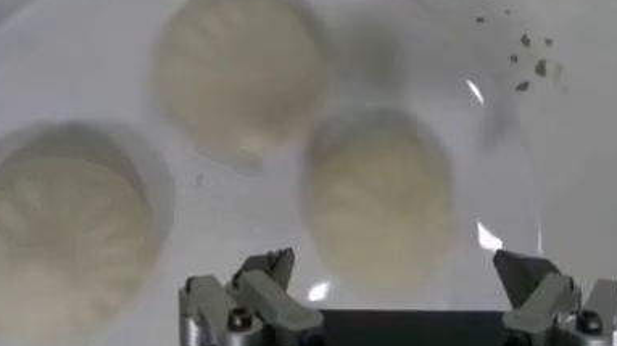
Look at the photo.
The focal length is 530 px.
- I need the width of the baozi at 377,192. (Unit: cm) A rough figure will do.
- Roughly 8 centimeters
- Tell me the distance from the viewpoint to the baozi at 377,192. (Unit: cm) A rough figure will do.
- Roughly 29 centimeters
